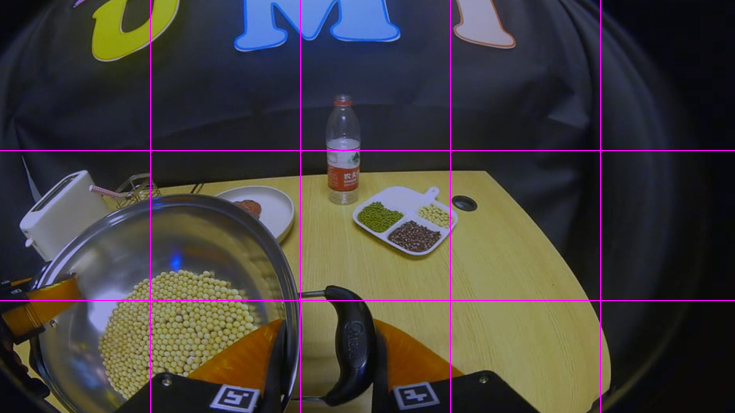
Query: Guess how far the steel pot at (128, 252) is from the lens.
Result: Roughly 6.8 inches.
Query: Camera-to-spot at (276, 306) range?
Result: Roughly 5.9 inches.
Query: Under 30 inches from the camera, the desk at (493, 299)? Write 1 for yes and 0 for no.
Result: 1
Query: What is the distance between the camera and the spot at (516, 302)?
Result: Roughly 11.8 inches.
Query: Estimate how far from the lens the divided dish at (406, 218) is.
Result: Roughly 17.2 inches.
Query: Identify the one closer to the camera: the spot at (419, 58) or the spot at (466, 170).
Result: The spot at (419, 58).
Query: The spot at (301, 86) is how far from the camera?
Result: Roughly 18.5 inches.
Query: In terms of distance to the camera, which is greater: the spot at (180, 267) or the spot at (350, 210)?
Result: The spot at (350, 210).
